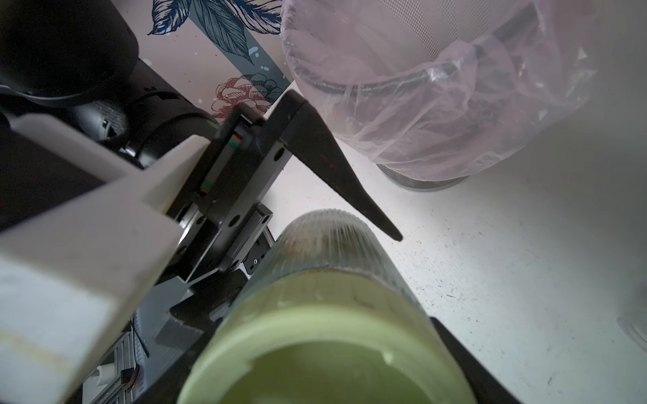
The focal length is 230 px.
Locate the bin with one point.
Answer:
(423,181)

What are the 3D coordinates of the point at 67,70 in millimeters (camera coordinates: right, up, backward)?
(-111, 52, -98)

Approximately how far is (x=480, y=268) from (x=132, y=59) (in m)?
0.412

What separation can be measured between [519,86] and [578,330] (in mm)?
293

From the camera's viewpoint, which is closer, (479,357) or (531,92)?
(531,92)

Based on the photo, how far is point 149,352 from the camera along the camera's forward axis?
578mm

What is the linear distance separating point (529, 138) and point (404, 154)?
0.093 m

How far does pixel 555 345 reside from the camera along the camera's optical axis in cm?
26.8

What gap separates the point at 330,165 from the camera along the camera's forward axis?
0.109 metres

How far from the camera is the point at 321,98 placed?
19.7cm

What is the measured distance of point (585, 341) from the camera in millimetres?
258

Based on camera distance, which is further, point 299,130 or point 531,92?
point 531,92

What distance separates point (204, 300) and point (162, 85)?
0.127 m

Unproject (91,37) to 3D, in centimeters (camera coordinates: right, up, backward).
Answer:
(-10.0, 6.4, -9.7)

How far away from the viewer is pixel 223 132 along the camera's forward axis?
0.110 metres

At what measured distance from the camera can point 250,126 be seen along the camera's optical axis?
0.362 ft

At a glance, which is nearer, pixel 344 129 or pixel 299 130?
pixel 299 130

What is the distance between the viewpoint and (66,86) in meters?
0.102
